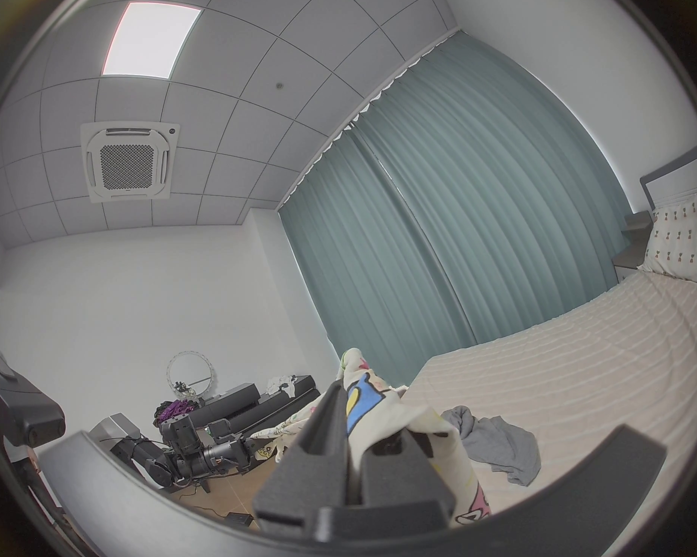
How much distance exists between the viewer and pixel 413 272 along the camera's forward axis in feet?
5.590

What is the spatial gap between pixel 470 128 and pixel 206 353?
3.292m

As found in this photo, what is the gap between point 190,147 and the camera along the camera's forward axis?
127.6 centimetres

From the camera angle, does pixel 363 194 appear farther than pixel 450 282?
Yes

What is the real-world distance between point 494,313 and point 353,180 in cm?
182.9

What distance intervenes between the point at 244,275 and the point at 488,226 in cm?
278.8

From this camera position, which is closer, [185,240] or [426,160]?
[426,160]

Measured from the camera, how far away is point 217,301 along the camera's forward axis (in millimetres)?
2075

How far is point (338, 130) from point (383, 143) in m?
0.655

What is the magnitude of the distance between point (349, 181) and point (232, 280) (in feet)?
6.221

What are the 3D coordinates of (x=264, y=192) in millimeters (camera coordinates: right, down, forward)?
(-1149, -1175, 2403)

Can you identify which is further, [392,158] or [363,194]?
[363,194]

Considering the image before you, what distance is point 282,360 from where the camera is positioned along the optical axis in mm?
2291

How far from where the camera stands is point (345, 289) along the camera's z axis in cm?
223.4

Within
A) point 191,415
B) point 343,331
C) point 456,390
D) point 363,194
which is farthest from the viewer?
point 343,331

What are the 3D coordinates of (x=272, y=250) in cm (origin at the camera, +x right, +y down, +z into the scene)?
(-101.2, -37.7, 249.8)

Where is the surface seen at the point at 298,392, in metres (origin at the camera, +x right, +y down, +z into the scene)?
(-0.555, 1.261, 1.927)

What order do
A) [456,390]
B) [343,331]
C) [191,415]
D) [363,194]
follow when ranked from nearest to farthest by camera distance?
[456,390], [191,415], [363,194], [343,331]

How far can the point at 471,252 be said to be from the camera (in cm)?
137.7

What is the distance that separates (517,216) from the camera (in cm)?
111.6

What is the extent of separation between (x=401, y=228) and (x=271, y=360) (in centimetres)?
211.1

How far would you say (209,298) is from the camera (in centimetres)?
201.9

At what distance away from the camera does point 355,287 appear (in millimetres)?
2143
